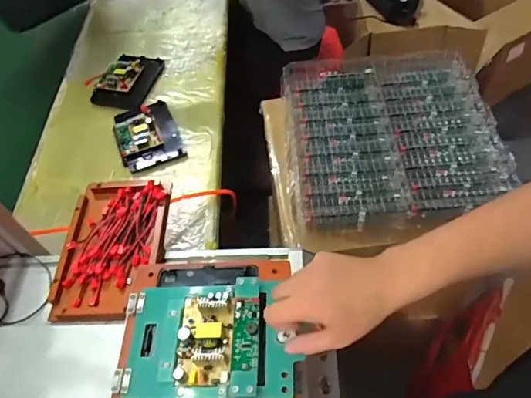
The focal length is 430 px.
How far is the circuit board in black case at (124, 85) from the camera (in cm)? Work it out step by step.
Opposite edges: (85, 81), (156, 81)
Real size ~ 17.8 cm
Size in pixels = 156 - 85 = 71 px
Distance from the camera = focal length * real size / size in pixels = 430 * 17.8 / 71 = 107.8 cm
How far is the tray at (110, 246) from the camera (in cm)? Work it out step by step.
Opposite edges: (130, 181), (86, 321)
Real size ~ 21.8 cm
Size in pixels = sqrt((130 - 86)**2 + (321 - 181)**2) = 147 px
Distance from the camera = focal length * real size / size in pixels = 430 * 21.8 / 147 = 63.8 cm
